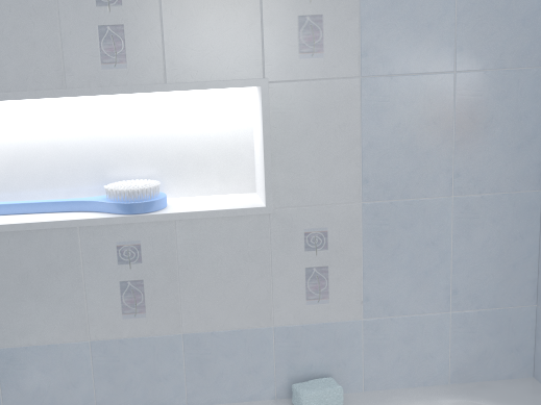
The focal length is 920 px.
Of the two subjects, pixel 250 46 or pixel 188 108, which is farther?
pixel 188 108

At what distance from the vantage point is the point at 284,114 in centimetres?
244

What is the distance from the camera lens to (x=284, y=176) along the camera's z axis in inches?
97.2

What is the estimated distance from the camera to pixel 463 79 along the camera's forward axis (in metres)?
2.49

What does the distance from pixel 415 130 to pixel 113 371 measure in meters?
1.05

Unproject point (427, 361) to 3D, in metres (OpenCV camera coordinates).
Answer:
(0.45, 0.46, 2.63)

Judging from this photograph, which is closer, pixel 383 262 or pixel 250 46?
pixel 250 46

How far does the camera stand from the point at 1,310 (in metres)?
2.43

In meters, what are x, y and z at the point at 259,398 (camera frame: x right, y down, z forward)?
(-0.03, 0.55, 2.58)

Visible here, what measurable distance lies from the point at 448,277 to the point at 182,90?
0.90 m

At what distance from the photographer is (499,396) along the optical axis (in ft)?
8.43

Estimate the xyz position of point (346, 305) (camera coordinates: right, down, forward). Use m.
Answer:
(0.21, 0.29, 2.57)

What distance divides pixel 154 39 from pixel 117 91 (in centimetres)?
16

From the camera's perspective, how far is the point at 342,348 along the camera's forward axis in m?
2.59

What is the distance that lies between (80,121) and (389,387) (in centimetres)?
115

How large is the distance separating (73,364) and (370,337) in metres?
0.83

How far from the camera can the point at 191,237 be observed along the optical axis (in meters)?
2.47

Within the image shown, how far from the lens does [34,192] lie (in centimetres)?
257

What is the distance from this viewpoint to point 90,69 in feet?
7.69

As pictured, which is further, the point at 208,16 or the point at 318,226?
the point at 318,226

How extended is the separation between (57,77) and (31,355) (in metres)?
0.75
